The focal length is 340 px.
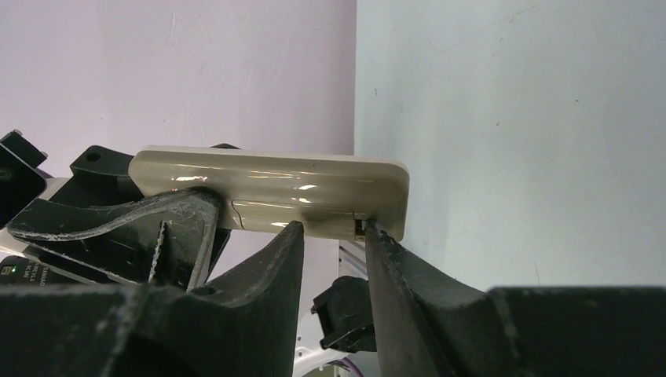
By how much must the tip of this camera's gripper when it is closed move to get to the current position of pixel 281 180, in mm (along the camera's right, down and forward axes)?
(-23, -21, -2)

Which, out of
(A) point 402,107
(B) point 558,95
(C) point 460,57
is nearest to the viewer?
(B) point 558,95

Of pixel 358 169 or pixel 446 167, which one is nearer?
pixel 358 169

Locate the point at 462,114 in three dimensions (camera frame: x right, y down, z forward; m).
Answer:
(0.151, -0.090, 0.399)

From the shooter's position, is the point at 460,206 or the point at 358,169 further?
the point at 460,206

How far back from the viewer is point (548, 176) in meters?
0.301

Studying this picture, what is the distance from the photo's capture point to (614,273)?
0.254 m

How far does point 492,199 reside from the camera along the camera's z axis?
0.361 m

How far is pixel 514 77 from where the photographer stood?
332 mm

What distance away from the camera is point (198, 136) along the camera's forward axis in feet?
2.095

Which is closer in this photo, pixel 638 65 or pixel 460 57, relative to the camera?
pixel 638 65

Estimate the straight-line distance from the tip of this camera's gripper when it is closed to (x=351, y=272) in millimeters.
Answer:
587

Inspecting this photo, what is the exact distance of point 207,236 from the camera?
0.159 m

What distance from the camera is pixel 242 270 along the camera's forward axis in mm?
90

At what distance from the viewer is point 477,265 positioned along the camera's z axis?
38.3 cm

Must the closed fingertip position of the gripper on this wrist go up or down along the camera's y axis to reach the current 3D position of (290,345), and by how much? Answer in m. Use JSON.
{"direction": "down", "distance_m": 0.029}

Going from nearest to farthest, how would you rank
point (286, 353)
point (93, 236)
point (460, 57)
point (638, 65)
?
point (286, 353) → point (93, 236) → point (638, 65) → point (460, 57)

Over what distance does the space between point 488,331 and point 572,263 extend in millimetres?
310

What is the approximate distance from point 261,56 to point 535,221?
56.1cm

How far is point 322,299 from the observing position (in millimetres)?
438

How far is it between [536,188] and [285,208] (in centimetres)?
26.4

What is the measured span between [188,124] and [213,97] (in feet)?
0.226

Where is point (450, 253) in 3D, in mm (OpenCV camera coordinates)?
(145, 80, 425)

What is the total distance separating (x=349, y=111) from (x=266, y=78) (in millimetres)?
189

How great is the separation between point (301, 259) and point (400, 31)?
484mm

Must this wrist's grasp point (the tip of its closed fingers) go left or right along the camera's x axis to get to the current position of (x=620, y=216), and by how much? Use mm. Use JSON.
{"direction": "right", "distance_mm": 214}

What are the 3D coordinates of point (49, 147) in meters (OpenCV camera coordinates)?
(-0.480, -0.072, 0.561)
